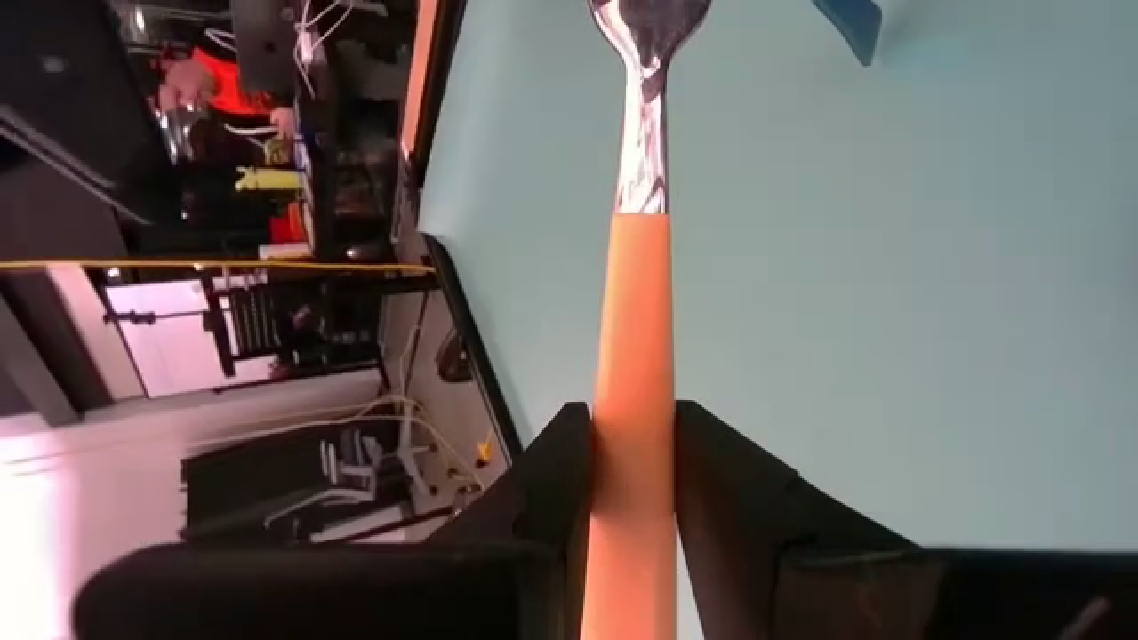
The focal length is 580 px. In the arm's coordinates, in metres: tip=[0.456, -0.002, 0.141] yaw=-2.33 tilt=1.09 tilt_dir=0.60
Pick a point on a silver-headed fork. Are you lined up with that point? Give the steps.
Silver-headed fork: at (637, 269)
Where the gripper would land if lowered vertically: (1021, 351)
Error right in the picture ≈ 0.007 m (measured parallel to the ground, though from here the point appears left of the landing spot)
Error up in the picture ≈ 0.030 m
Picture right, in the arm's axes = (cos(yaw), sin(yaw)) = (cos(-2.33), sin(-2.33)) = (-0.688, -0.725)
Picture up, in the arm's axes = (-sin(yaw), cos(yaw)) = (0.725, -0.688)
Move = error right · picture right + error up · picture up = 0.007 · (-0.688, -0.725) + 0.030 · (0.725, -0.688) = (0.017, -0.026) m
Target = tip + move = (0.456, -0.002) + (0.017, -0.026) = (0.473, -0.028) m
Length of the move = √(0.017² + (-0.026)²) = 0.031 m
Lined up (within 0.02 m)? 0.031 ≥ 0.02, so no
